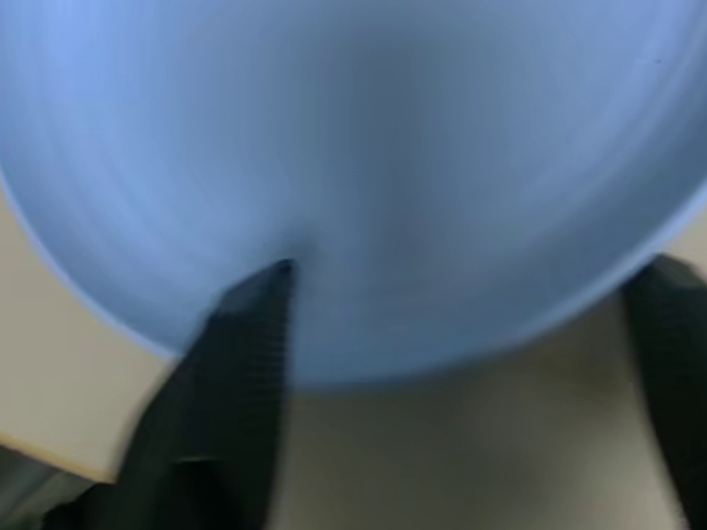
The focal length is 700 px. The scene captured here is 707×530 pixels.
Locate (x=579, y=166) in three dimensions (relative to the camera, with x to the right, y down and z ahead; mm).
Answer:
(48, -21, 143)

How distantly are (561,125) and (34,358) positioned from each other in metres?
0.169

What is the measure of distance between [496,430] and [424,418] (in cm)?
1.7

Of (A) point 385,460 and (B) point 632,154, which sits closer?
(B) point 632,154

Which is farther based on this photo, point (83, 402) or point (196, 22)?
point (83, 402)

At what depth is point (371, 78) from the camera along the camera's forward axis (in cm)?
16.5

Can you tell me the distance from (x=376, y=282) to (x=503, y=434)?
44 mm

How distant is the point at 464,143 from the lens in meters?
0.155

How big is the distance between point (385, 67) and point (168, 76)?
0.059m

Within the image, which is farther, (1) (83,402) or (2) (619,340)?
(1) (83,402)

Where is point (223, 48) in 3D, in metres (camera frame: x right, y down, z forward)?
(-0.033, -0.055, 0.176)

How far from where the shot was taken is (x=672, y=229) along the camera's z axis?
0.107m

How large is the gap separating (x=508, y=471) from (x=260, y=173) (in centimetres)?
9.0

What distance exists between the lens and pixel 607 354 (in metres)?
0.145

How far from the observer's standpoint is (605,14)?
0.473ft

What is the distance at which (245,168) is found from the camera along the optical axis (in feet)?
0.557

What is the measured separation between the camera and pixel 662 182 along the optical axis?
126 mm

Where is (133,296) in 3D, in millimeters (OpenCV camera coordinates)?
(-50, 7, 163)

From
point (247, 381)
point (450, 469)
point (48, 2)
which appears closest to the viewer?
point (247, 381)

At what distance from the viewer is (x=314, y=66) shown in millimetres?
169

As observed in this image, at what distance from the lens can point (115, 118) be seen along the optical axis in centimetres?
18.7

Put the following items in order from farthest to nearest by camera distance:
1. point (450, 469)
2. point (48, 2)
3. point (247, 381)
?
1. point (48, 2)
2. point (450, 469)
3. point (247, 381)

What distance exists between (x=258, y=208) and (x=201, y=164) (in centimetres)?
2.1
